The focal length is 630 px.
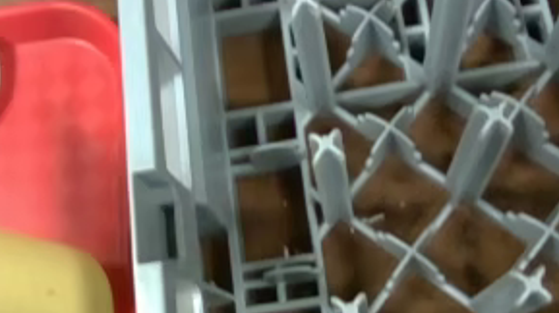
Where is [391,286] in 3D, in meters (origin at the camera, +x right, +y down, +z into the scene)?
(0.046, 0.054, 0.253)

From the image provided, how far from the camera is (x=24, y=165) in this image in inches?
12.40

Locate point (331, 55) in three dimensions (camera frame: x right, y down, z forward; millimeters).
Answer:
(24, -46, 295)

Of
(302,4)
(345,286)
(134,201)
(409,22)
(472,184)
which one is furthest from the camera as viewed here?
(409,22)

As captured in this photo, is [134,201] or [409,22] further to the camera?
[409,22]

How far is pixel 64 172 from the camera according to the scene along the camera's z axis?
310mm

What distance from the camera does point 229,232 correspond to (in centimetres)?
26.9

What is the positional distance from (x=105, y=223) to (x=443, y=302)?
159 mm

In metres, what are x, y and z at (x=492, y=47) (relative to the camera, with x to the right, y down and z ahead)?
(0.096, -0.049, 0.289)

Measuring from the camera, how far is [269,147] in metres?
0.274

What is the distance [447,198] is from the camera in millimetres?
271

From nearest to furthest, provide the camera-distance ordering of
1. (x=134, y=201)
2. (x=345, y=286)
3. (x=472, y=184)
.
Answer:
1. (x=134, y=201)
2. (x=472, y=184)
3. (x=345, y=286)

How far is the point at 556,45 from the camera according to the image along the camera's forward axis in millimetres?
263

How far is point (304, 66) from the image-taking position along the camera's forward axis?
24.9cm

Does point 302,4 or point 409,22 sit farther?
point 409,22

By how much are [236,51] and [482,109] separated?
15.2 cm

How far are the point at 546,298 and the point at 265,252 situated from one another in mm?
131

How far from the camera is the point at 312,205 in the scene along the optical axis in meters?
0.271

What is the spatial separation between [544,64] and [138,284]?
0.195m

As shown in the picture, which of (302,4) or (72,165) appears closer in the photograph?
(302,4)

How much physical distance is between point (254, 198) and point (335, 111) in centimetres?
5.3

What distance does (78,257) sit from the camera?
0.257 metres

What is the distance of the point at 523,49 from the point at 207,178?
148 millimetres
